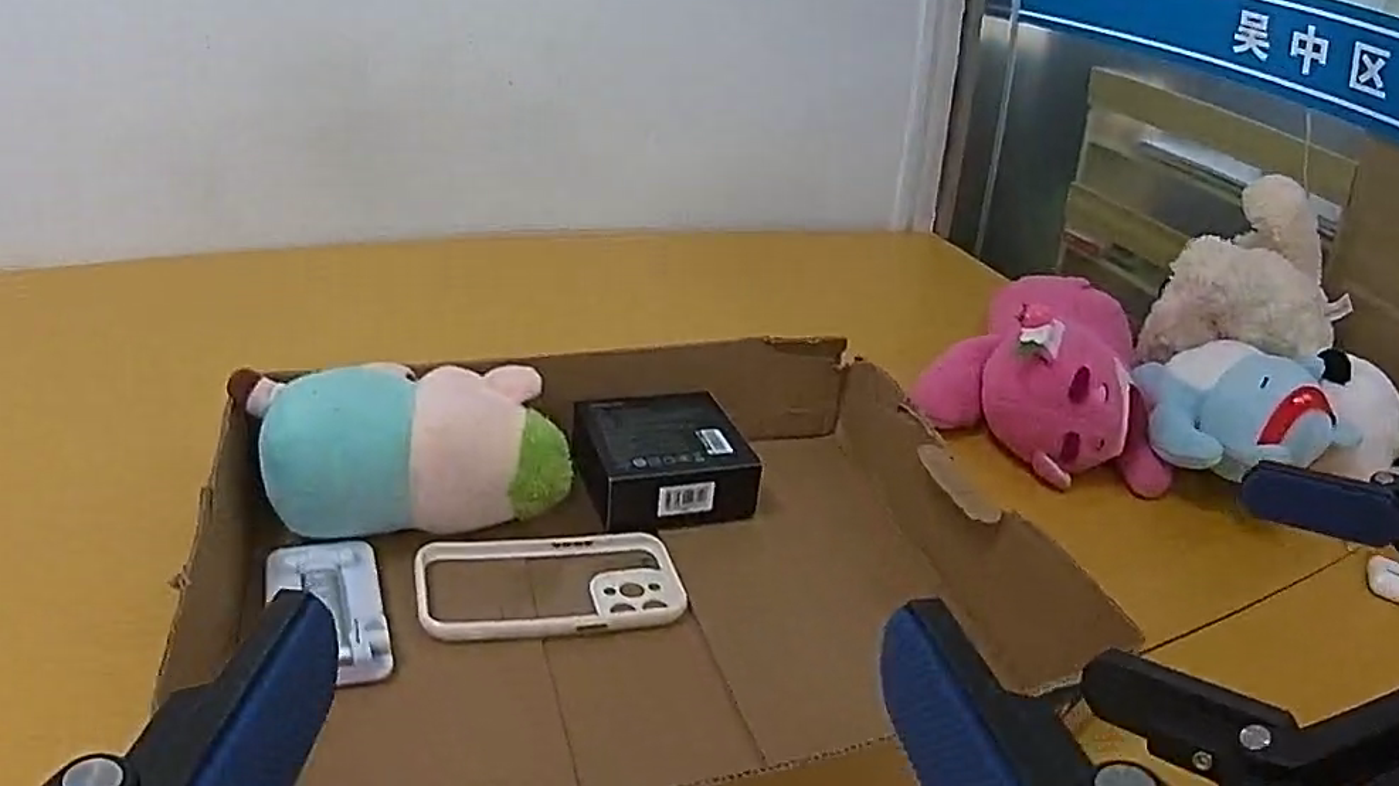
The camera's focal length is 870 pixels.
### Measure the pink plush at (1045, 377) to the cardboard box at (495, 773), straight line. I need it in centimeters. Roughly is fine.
~48 centimeters

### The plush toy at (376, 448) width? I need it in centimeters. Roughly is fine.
~10 centimeters

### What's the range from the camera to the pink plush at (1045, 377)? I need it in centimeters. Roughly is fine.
~59 centimeters

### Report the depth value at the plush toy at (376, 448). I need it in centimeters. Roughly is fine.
~47 centimeters

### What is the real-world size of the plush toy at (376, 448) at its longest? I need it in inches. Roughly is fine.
~7 inches

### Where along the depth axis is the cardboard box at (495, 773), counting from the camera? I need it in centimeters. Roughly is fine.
~37 centimeters

